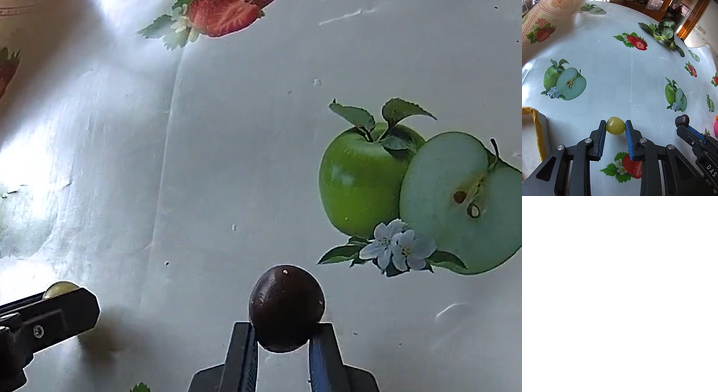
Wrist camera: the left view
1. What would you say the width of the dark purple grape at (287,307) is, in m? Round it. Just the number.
0.02
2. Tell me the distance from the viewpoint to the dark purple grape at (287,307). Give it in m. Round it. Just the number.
0.12
